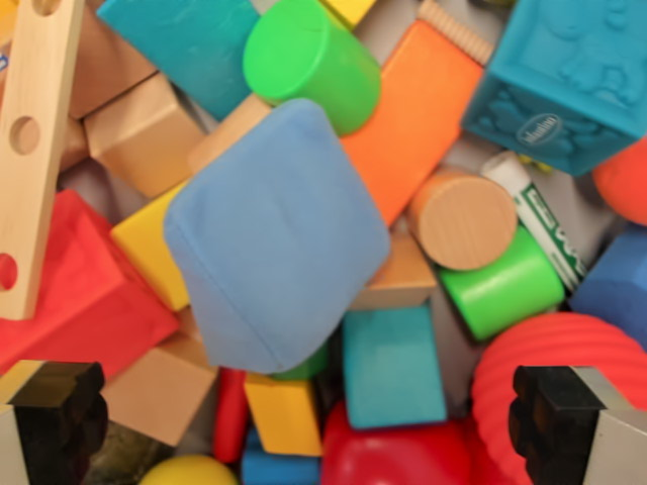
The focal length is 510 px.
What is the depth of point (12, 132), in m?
0.19
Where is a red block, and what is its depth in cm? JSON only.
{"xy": [423, 454], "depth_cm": 23.1}
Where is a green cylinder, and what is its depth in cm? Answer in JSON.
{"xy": [301, 55], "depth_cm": 19.5}
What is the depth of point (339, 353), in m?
0.28
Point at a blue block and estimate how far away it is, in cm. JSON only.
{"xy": [277, 234], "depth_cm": 17.0}
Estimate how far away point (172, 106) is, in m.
0.22
